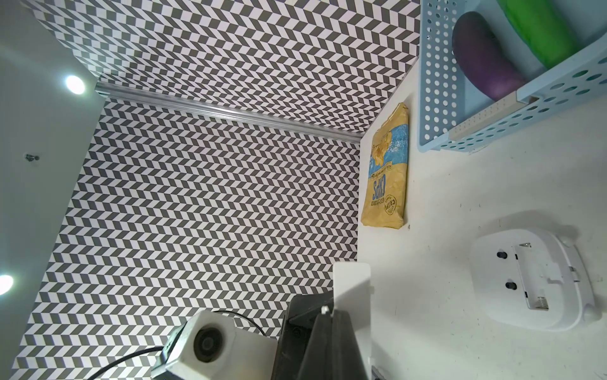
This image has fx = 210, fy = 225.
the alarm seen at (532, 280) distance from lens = 19.3 cm
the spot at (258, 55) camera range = 55.8 cm
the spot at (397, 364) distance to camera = 42.0 cm
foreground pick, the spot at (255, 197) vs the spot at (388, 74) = the spot at (388, 74)
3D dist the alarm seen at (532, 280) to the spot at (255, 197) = 68.5 cm
